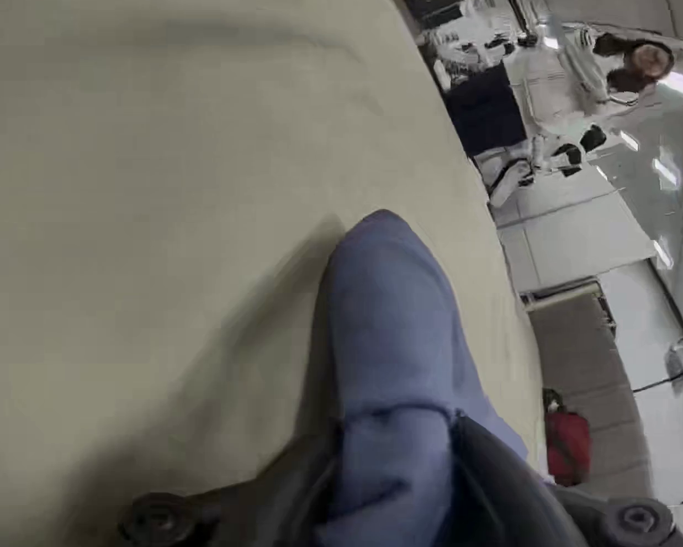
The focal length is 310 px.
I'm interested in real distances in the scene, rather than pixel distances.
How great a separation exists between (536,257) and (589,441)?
8.357 feet

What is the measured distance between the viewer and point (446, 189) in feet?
1.382

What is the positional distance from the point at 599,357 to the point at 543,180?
10.960 feet

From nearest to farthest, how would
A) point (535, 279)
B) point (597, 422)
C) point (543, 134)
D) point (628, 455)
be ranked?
point (628, 455) → point (597, 422) → point (543, 134) → point (535, 279)

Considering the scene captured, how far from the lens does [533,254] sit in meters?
2.835

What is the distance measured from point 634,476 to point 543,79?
59.64 inches

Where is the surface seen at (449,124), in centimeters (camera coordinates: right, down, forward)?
(29.9, -43.0, 79.6)

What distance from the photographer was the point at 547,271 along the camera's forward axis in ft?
8.560

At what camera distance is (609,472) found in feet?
1.998

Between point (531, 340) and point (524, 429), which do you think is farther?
point (531, 340)

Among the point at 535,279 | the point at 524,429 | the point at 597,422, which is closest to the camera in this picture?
the point at 524,429

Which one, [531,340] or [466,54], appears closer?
[531,340]

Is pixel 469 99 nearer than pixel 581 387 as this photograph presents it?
No

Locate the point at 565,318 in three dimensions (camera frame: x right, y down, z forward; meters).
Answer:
(0.968, 0.213, 1.128)

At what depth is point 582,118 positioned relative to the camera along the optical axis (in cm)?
96.6

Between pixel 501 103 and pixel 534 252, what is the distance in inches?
90.76

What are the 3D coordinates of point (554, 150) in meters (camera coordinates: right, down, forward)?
(1.701, -1.016, 2.015)

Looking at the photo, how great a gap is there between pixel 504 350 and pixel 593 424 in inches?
29.69

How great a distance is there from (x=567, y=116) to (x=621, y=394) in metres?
1.140

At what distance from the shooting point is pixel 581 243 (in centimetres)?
251.0

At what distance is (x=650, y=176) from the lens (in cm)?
475.9

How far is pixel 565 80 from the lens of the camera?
2.893ft

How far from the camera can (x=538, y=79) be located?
0.928 metres
